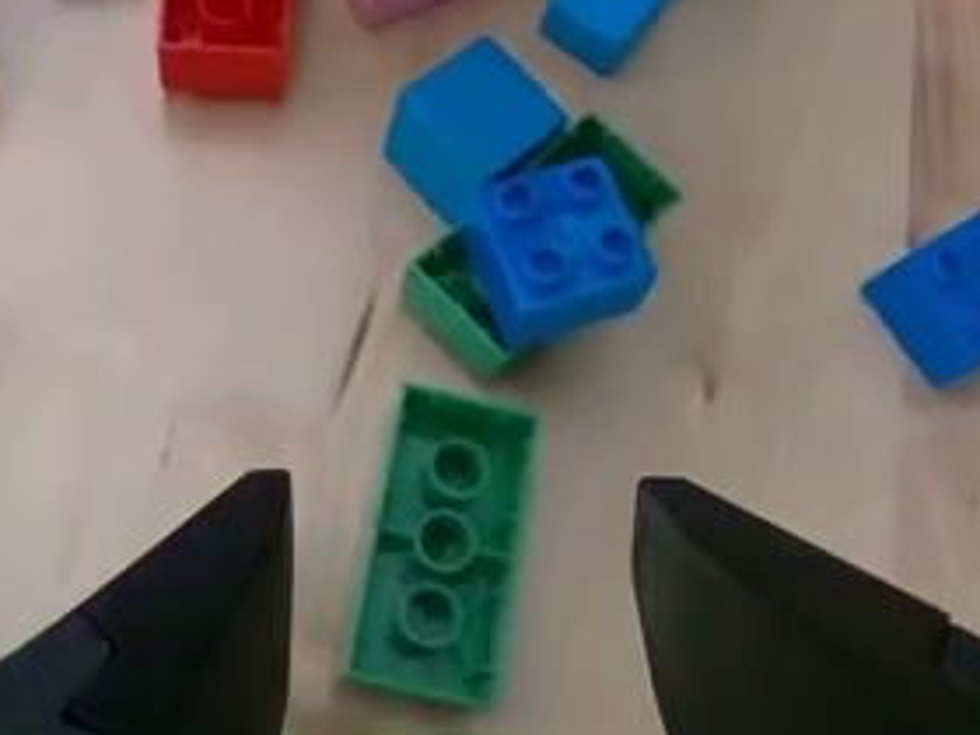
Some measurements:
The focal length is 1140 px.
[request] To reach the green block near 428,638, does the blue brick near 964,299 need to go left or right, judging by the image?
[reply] left
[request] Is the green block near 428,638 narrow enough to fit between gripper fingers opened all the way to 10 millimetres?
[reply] no
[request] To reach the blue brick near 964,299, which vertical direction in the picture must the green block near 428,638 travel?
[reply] up
